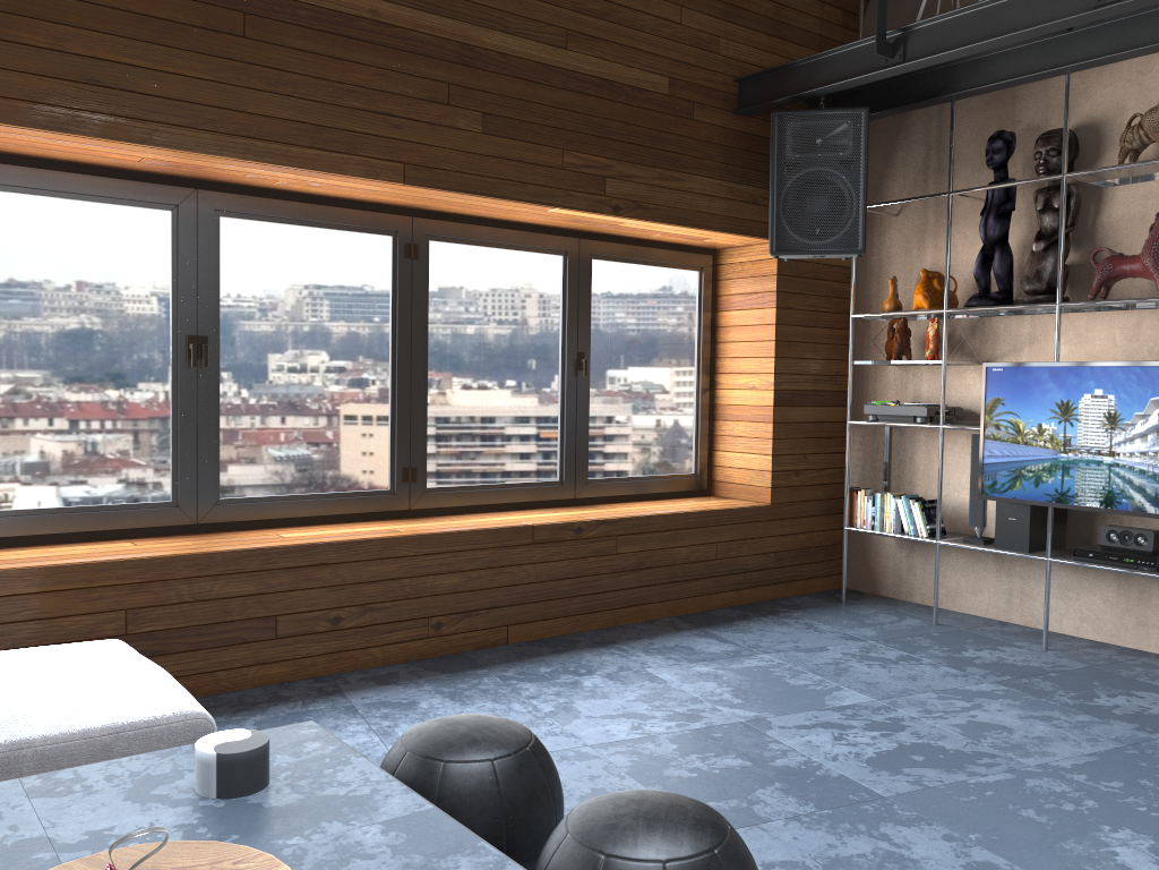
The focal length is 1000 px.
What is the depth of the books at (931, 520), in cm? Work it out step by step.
Endpoints: (922, 497), (931, 538)
True size ≈ 21.3 cm
Size in pixels = √((931 - 922)² + (538 - 497)²) = 42 px
Depth = focal length · true size / size in pixels = 1000 · 21.3 / 42 = 507.1 cm
